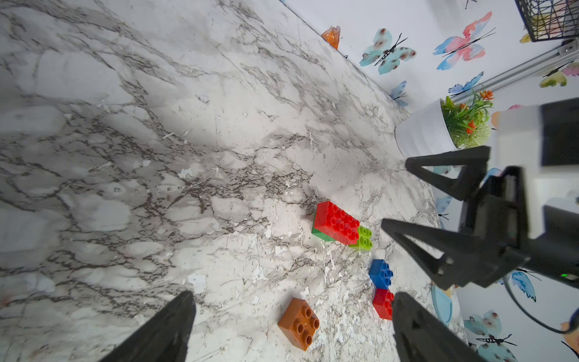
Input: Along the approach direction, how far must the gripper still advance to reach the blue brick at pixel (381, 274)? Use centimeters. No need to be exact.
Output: 17 cm.
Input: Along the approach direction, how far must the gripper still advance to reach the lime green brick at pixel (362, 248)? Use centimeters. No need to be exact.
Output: 18 cm.
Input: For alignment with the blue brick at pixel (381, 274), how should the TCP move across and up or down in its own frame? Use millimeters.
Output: Right: 143 mm, down: 181 mm.
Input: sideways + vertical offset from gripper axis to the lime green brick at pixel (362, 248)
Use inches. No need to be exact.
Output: Right: 4 in, down: 5 in.
